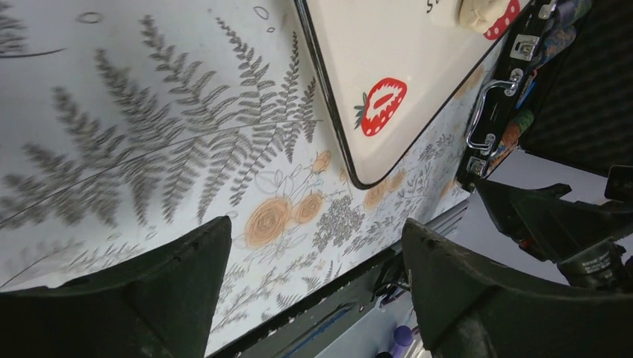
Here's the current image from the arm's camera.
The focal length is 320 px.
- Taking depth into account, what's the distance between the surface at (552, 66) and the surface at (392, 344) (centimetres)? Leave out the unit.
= 76.8
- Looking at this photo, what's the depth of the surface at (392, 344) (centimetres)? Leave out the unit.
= 89.3
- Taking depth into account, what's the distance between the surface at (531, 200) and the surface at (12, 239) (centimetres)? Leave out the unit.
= 38.8
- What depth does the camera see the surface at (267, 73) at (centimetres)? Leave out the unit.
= 15.9
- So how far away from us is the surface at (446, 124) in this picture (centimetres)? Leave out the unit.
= 39.0
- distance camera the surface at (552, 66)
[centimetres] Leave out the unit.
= 54.3
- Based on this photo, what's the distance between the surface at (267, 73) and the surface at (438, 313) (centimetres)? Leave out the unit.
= 12.8
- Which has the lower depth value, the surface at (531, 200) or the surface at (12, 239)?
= surface at (12, 239)
